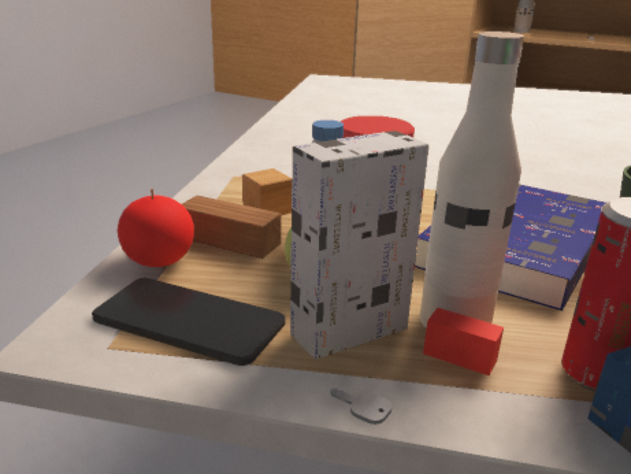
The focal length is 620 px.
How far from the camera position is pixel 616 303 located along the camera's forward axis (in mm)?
416

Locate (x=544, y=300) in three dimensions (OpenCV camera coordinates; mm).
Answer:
(204, 57, 557)

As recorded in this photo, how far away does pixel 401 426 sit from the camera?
410 millimetres

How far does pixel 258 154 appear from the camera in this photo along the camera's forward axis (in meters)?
0.929

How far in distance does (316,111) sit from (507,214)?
0.751 meters

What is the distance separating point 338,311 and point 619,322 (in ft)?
0.631

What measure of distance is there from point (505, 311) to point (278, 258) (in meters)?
0.224

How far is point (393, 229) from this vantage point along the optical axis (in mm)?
461

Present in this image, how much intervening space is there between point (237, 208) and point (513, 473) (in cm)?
37.5

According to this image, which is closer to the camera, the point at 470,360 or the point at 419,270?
the point at 470,360

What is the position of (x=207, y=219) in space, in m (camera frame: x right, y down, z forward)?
(-0.111, -0.018, 0.633)

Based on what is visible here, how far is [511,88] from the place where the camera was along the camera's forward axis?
435 millimetres

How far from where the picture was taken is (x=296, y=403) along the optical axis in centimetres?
42.7

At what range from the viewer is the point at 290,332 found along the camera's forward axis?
50.0 centimetres

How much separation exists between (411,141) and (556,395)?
0.210 meters

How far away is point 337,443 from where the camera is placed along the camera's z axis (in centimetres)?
40.7

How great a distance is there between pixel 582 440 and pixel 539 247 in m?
0.227

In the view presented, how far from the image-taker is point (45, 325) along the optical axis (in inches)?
19.84

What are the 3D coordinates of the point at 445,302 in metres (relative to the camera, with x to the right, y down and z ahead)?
(0.103, 0.052, 0.494)
